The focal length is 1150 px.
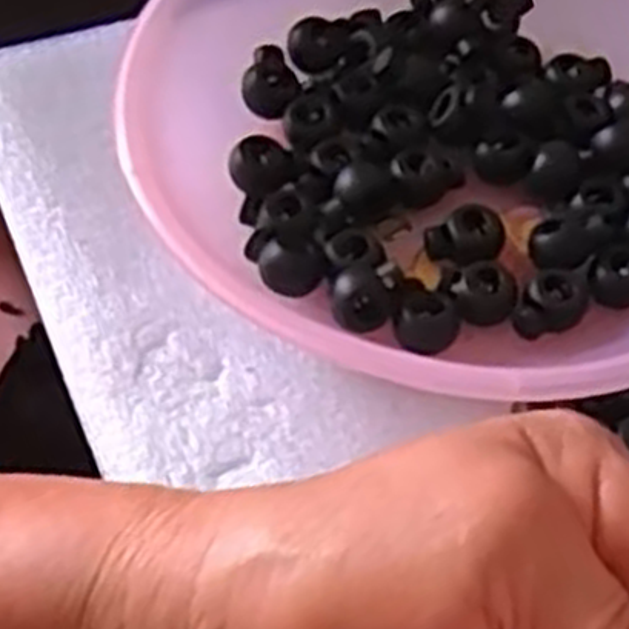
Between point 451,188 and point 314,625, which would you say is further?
point 451,188

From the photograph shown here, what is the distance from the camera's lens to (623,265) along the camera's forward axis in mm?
325

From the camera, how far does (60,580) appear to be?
23.5 centimetres

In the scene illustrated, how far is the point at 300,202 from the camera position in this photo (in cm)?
33.7

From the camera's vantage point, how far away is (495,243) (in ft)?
1.086

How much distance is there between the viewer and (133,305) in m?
0.328

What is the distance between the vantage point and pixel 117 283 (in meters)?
0.333

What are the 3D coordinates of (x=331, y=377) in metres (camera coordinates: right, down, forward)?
(0.005, 0.017, 0.312)

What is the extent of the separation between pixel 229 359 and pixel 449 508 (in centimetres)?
12.5

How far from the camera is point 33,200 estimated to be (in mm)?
350

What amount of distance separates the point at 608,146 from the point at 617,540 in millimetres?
165

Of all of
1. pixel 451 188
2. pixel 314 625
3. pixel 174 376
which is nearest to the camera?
pixel 314 625

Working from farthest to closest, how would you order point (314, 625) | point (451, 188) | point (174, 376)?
point (451, 188)
point (174, 376)
point (314, 625)

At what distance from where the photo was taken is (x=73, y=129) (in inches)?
14.29

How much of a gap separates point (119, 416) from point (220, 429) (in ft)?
0.093

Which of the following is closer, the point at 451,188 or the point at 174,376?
the point at 174,376

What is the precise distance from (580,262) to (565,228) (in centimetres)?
1.1

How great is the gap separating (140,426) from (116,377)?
17 mm

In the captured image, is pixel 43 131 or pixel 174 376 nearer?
pixel 174 376

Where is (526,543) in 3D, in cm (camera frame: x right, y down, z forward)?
(3.8, 4.1, 20.1)

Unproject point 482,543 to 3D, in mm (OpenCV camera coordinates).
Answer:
(30, 41, 201)

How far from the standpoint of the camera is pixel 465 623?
0.656 ft
